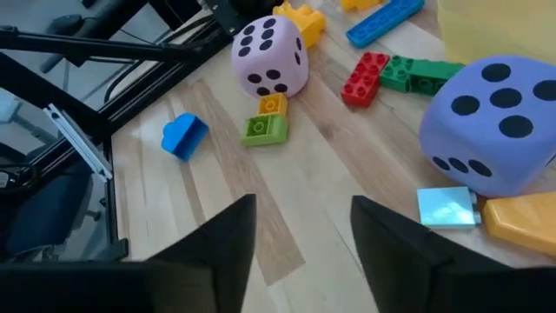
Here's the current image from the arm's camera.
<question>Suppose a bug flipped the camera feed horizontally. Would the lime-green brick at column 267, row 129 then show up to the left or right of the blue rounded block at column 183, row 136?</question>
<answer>left</answer>
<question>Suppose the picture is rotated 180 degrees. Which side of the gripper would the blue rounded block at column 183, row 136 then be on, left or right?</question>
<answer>right</answer>
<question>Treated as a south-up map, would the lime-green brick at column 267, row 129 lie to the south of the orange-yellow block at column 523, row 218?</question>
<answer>yes</answer>
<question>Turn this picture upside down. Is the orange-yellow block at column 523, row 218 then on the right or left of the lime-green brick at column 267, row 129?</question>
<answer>left</answer>
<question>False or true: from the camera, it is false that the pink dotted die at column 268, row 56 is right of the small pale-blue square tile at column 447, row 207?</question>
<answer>true</answer>
